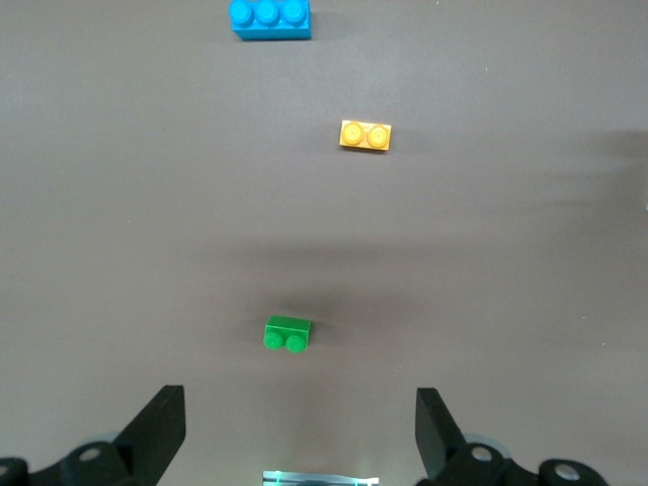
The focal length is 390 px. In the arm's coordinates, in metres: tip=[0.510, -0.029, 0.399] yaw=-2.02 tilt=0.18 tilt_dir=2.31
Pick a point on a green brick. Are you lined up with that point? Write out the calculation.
Green brick: pixel (289, 334)
Going straight down, the gripper lands at: (339, 217)
Offset right in the picture: about -0.072 m
Offset up in the picture: about -0.159 m
Picture right, in the arm's axes = (cos(yaw), sin(yaw)) = (cos(-2.02), sin(-2.02)) = (-0.434, -0.901)
Picture up, in the arm's axes = (-sin(yaw), cos(yaw)) = (0.901, -0.434)
Move = offset right * picture right + offset up * picture up = -0.072 * (-0.434, -0.901) + (-0.159) * (0.901, -0.434) = (-0.112, 0.134) m
Target = tip + move = (0.510, -0.029) + (-0.112, 0.134) = (0.398, 0.105) m
Length of the move = sqrt((-0.112)^2 + 0.134^2) = 0.175 m
Lined up (within 0.02 m)? 0.175 >= 0.02, so no
